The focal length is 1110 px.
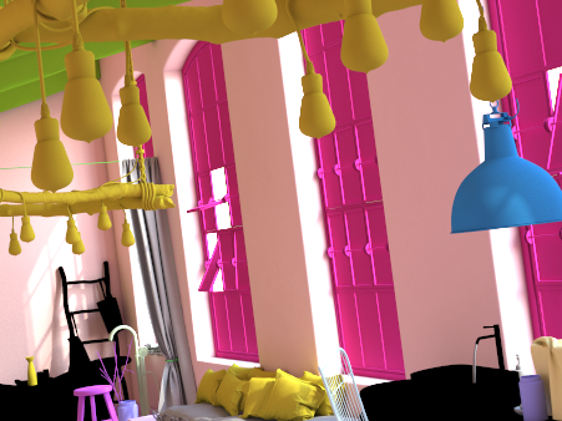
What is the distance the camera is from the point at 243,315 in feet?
32.8

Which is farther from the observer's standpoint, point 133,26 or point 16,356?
point 16,356

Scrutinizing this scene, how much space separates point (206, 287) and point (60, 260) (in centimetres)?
263

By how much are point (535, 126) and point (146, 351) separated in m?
6.46

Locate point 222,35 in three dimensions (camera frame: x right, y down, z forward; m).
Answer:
(-0.17, -0.50, 3.14)

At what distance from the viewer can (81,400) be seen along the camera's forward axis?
10337mm

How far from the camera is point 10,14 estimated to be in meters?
2.75

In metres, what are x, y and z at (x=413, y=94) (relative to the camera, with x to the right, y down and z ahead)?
(0.80, -0.71, 6.72)

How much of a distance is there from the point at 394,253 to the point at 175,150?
13.3 feet

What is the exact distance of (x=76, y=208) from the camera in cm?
833

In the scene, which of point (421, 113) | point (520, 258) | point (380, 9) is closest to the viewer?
point (380, 9)

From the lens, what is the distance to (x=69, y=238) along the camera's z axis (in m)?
7.65

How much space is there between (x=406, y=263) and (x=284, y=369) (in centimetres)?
217

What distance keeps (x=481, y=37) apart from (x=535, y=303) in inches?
146

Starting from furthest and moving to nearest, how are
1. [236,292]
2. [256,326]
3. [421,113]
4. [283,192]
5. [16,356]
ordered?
1. [16,356]
2. [236,292]
3. [256,326]
4. [283,192]
5. [421,113]

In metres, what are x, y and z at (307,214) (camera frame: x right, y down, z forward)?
(0.19, 0.03, 8.31)

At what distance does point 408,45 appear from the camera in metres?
6.71

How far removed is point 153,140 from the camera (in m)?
11.1

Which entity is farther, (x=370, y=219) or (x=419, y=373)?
(x=370, y=219)

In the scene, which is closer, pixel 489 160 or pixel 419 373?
pixel 489 160

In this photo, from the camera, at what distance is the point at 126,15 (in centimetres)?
311

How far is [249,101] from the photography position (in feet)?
29.1

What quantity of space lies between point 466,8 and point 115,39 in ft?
11.5
